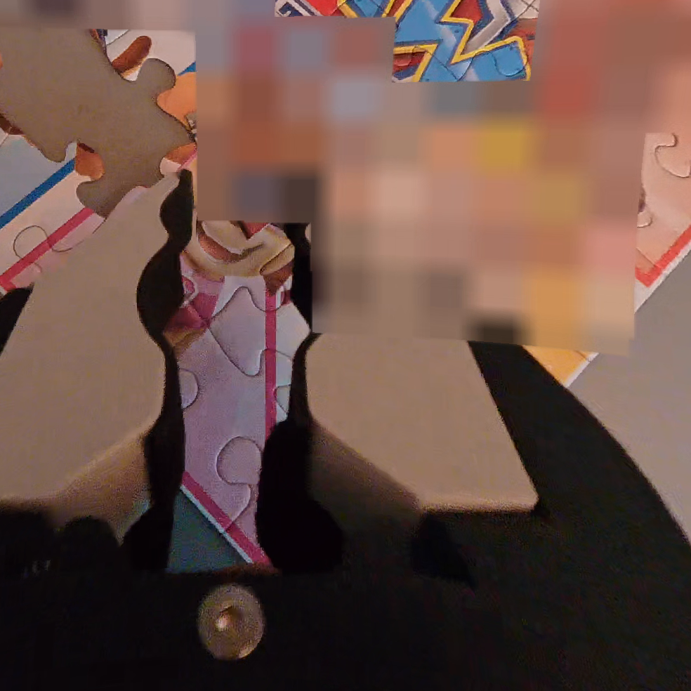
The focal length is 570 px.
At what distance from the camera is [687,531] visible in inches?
7.00

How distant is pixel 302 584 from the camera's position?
5.8cm

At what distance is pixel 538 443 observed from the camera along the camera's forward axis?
0.08 meters

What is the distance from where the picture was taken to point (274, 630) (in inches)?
2.18

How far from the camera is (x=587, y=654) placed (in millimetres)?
59

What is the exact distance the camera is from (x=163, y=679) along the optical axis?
0.165ft

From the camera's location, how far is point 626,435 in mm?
174

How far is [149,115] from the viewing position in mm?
142

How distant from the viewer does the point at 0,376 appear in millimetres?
72
